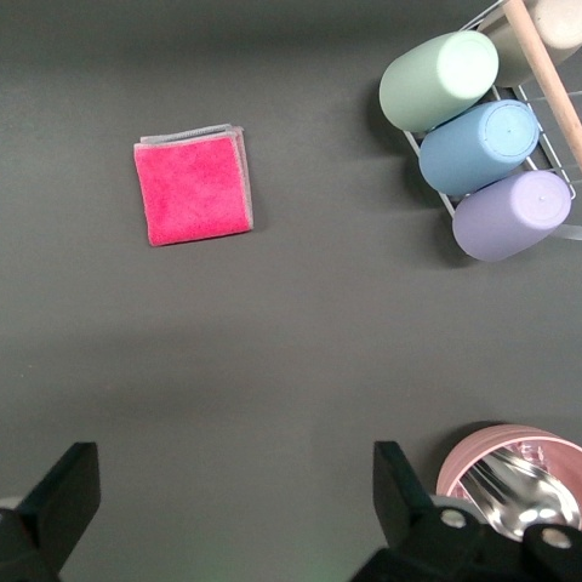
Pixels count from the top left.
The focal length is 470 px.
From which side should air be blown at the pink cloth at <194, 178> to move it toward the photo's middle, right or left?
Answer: left
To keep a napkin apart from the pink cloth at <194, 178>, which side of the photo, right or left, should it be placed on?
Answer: right
